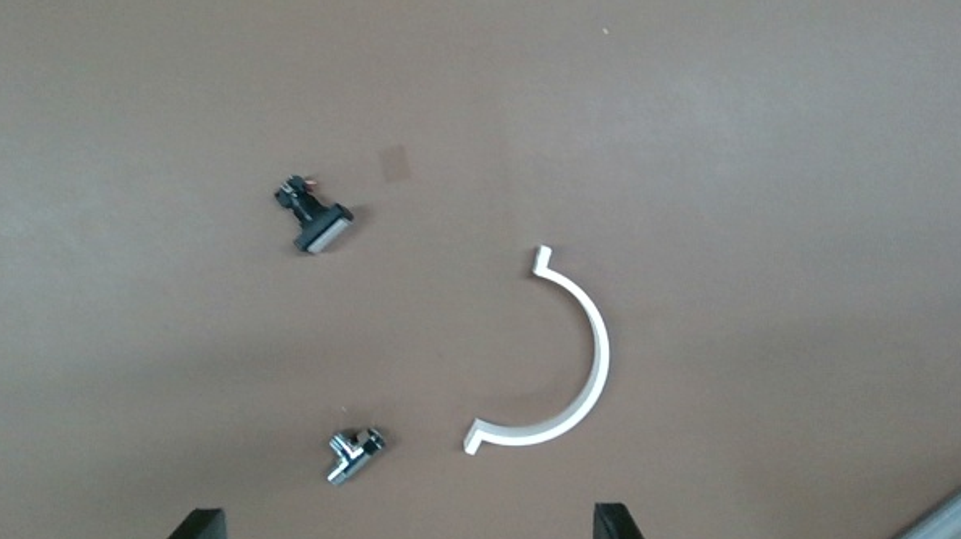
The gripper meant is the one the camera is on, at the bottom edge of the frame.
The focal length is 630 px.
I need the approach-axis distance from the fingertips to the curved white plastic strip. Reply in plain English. 15.0 inches more.
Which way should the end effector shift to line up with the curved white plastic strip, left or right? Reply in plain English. right
